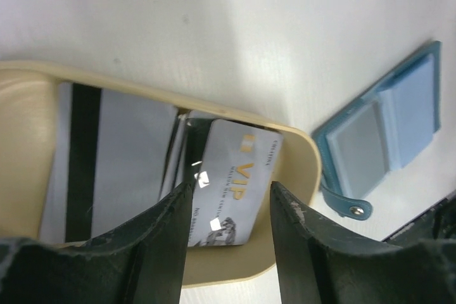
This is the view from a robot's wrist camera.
Query: Give the vector from the gripper fingertips to the pale VIP credit card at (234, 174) in metres, in the camera frame with x right, y down, z forward.
Result: (0.002, -0.005, 0.026)
